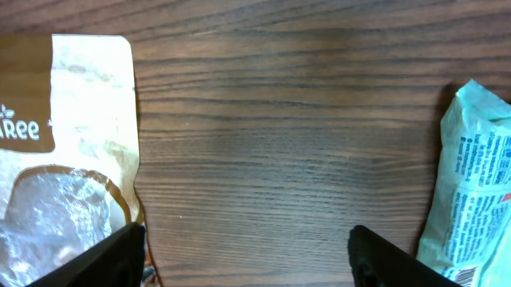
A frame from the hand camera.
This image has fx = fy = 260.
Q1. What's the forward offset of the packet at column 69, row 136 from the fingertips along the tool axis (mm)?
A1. Roughly 87 mm ahead of the tips.

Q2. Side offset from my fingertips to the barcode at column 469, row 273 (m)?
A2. About 0.121 m right, I think.

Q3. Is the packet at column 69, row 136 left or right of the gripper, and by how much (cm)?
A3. My estimate is 12.5 cm left.

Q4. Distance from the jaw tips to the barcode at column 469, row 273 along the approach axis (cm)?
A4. That'd be 3.0 cm.

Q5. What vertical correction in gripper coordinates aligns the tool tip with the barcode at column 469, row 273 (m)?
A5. You'd move 0.056 m down.

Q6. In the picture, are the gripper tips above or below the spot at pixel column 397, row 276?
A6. The gripper tips appear above the spot at pixel column 397, row 276 in the picture.

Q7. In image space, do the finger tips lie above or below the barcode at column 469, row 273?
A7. The finger tips appear above the barcode at column 469, row 273 in the frame.

